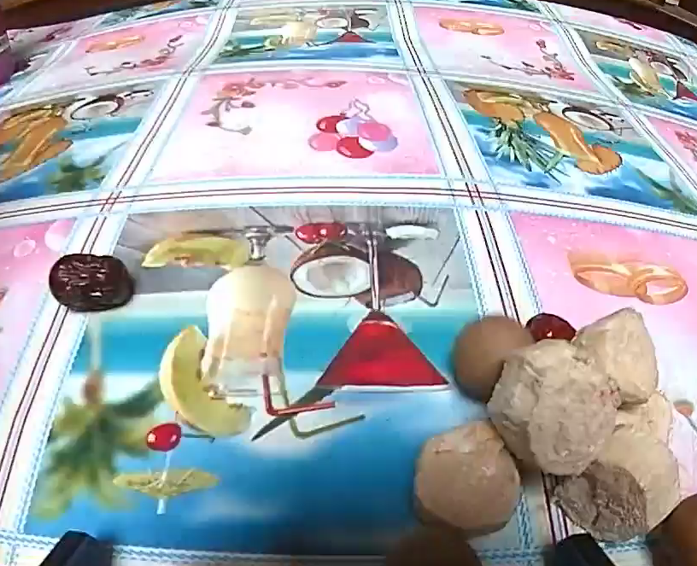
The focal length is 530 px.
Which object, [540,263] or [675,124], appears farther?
[675,124]

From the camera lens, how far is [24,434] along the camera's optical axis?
0.121m

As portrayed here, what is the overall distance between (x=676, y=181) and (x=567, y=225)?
10.9cm

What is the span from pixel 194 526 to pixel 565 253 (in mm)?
154

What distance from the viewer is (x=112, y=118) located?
0.861 ft

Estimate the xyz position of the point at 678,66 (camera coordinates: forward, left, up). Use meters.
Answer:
(0.395, -0.306, 0.222)

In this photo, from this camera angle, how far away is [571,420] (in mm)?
98

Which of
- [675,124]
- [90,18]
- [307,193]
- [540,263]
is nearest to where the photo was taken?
[540,263]

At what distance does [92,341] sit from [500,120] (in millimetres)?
224

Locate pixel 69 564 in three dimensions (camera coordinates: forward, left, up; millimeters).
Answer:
(80, 54, -52)

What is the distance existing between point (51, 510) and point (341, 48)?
330 mm

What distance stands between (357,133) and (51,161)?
15.1 cm

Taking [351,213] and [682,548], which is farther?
[351,213]

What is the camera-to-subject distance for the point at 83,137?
0.813 ft

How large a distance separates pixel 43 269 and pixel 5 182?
9.0 cm

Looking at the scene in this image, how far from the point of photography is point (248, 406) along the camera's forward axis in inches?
5.15

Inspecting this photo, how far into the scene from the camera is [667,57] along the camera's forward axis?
40.1 cm

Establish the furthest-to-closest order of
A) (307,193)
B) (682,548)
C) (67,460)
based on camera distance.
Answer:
1. (307,193)
2. (67,460)
3. (682,548)

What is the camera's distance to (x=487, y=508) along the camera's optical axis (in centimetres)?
10.0

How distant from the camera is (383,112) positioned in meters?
0.261

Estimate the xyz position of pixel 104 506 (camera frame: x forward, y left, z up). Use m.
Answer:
(0.108, 0.059, -0.051)

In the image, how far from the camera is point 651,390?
0.368 ft
